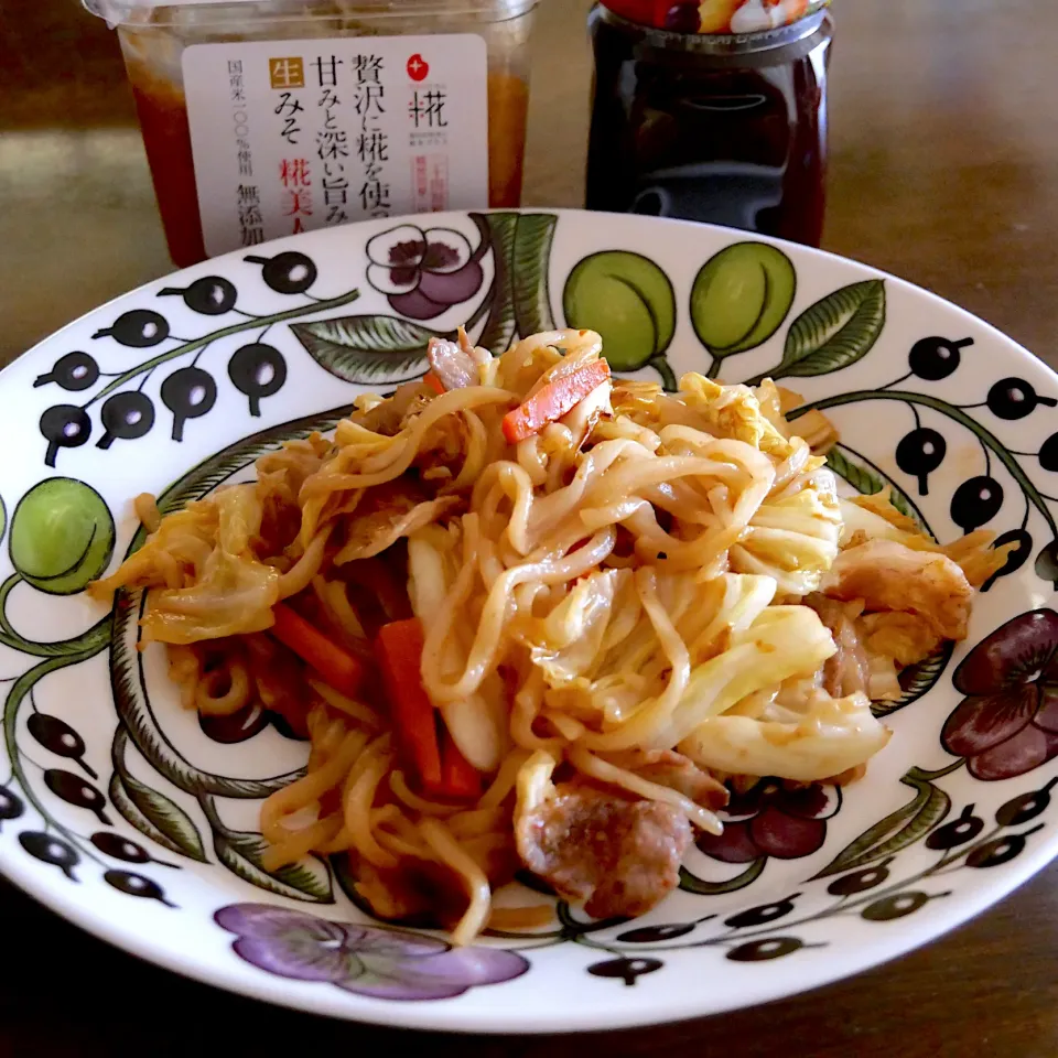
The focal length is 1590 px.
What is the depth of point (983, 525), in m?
0.361
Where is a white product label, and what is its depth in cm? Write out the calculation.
Location: (335, 131)
Opposite edges: (194, 149), (487, 114)
Size in pixels = √((487 − 194)² + (149 − 114)²) = 295 px
True size ≈ 7.8 cm
Depth = focal length × true size / size in pixels = 1590 × 7.8 / 295 = 42.0 cm
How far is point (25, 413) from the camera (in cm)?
36.7
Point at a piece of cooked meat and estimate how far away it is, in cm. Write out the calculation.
Location: (604, 849)
Opposite edges: (516, 831), (679, 864)
Size in pixels = √((679 − 516)² + (864 − 831)²) = 166 px
True size ≈ 3.1 cm
Depth = focal length × true size / size in pixels = 1590 × 3.1 / 166 = 29.7 cm
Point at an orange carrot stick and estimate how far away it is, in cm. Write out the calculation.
Location: (317, 650)
Opposite edges: (272, 611), (359, 687)
Size in pixels = √((359 − 272)² + (687 − 611)²) = 116 px
True size ≈ 2.5 cm
Depth = focal length × true size / size in pixels = 1590 × 2.5 / 116 = 34.3 cm
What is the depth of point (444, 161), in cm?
43.2
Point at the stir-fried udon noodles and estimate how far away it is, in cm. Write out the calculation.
Location: (542, 622)
Opposite edges: (146, 641), (999, 562)
Size in pixels = √((999 − 146)² + (641 − 562)²) = 857 px
True size ≈ 17.9 cm
Depth = focal length × true size / size in pixels = 1590 × 17.9 / 857 = 33.2 cm
